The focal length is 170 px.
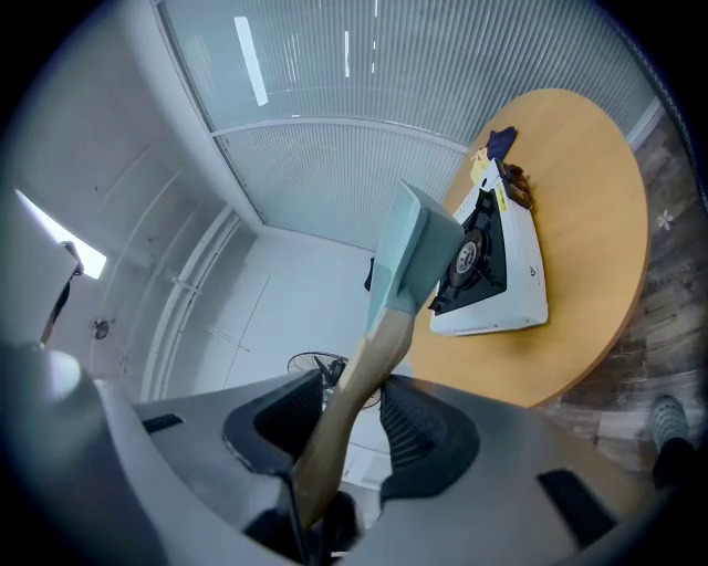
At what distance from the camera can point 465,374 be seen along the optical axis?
299mm

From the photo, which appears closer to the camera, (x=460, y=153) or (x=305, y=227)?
(x=460, y=153)

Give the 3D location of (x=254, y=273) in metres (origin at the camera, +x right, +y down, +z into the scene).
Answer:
(-1.228, -0.150, 1.830)

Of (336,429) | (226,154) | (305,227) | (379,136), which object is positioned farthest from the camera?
(305,227)

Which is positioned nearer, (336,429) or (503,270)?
(336,429)

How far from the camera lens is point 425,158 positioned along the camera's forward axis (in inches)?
27.00

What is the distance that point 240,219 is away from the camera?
1.73 meters

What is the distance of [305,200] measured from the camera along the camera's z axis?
1285 millimetres

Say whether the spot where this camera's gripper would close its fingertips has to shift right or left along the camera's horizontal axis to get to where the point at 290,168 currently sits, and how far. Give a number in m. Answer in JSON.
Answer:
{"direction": "left", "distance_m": 0.473}

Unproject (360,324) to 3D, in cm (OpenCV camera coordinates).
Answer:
(3.5, 36.8, 155.8)

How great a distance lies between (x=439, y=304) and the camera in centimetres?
37.1

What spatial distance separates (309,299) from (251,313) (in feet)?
2.34

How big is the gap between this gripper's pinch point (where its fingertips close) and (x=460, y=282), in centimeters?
30.1

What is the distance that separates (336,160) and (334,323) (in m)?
1.33

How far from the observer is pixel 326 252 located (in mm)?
1801

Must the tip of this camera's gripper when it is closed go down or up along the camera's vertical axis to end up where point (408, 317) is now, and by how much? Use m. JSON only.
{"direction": "up", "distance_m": 0.034}

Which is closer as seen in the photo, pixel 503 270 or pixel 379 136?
pixel 503 270

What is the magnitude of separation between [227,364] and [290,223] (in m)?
1.75

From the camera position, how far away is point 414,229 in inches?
3.39

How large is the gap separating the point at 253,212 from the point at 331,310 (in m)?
1.39

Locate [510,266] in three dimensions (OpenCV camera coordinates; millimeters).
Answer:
(212, -26, 180)

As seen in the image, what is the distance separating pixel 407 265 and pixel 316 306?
1.62 meters

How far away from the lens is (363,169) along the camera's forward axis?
2.881 feet

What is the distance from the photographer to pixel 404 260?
9.4 centimetres

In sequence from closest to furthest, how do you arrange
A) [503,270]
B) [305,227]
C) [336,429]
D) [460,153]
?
[336,429] < [503,270] < [460,153] < [305,227]

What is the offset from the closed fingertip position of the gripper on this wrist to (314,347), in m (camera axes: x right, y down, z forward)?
(-0.397, 0.546, 1.423)

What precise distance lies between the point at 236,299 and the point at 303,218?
1.26m
